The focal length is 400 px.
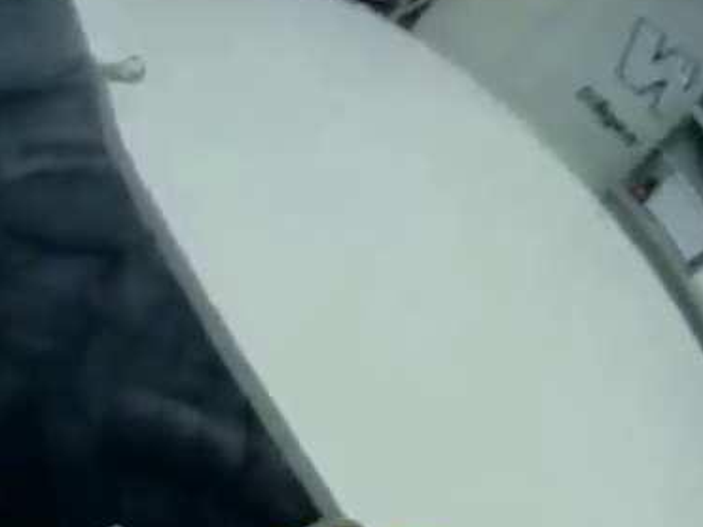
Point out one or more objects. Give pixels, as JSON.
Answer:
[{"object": "lettered sign", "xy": [656, 67]}]

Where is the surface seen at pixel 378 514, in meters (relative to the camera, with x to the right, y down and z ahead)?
(0.009, 0.087, 0.119)

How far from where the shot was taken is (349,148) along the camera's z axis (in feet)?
0.935

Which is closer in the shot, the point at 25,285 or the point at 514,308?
the point at 25,285

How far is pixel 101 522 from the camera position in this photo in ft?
0.253

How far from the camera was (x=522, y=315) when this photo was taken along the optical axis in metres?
0.245

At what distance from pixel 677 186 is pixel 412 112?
1.810 m

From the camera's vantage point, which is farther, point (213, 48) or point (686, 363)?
point (686, 363)

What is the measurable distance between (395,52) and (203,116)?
50.8cm

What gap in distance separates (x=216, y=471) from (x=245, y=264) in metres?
0.090

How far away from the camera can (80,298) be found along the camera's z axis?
12.1cm

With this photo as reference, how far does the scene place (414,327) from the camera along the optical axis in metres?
0.191

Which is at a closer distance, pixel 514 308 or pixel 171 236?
pixel 171 236

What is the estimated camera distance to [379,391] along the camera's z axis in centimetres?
15.7

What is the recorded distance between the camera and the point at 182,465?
4.02 inches

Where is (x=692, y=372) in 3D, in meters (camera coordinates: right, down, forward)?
(0.513, 0.127, 0.423)

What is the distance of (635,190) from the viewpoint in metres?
1.656

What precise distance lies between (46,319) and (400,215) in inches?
8.02
